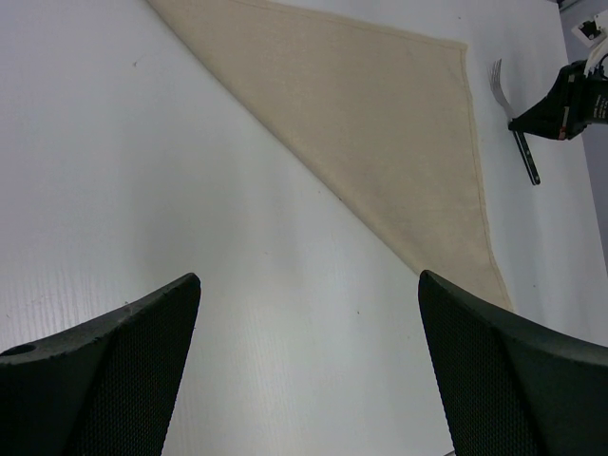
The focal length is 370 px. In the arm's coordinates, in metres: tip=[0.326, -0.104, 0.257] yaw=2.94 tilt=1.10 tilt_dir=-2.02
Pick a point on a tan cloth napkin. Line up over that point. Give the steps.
Tan cloth napkin: pixel (368, 102)
Where the gripper would land: (202, 285)
Offset right in the picture ≈ 0.198 m
Offset up in the picture ≈ 0.238 m
Picture right, in the arm's axes = (cos(yaw), sin(yaw)) = (cos(2.94), sin(2.94)) = (-0.980, 0.200)
Picture up, in the arm's axes = (-sin(yaw), cos(yaw)) = (-0.200, -0.980)
Move = offset right × picture right + offset up × picture up = 0.198 × (-0.980, 0.200) + 0.238 × (-0.200, -0.980) = (-0.242, -0.194) m
Target = tip + move = (0.326, -0.104) + (-0.242, -0.194) = (0.084, -0.298) m
Distance to move = √((-0.242)² + (-0.194)²) = 0.310 m
Lined up already (within 0.02 m)? 0.310 ≥ 0.02, so no
